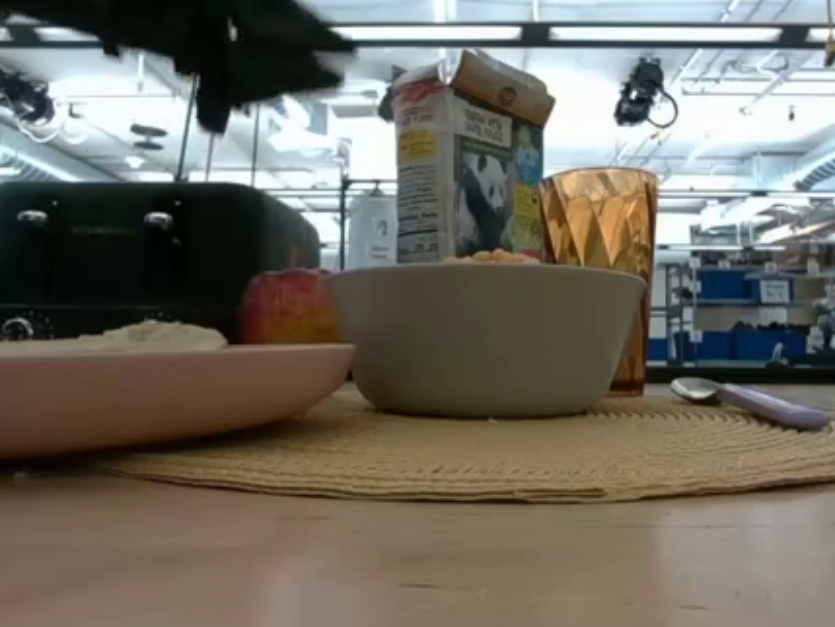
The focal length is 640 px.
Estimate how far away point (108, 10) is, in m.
0.353
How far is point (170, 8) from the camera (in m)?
0.364
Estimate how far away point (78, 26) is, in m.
0.369
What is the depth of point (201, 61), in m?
0.409
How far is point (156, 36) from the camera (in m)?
0.371
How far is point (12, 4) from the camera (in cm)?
35.8
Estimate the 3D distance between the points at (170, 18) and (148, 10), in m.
0.012
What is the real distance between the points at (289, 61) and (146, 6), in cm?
9.2
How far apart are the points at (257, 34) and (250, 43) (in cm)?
1.0
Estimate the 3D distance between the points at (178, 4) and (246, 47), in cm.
4.4
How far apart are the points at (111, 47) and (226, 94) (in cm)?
7.1
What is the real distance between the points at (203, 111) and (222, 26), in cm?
6.7
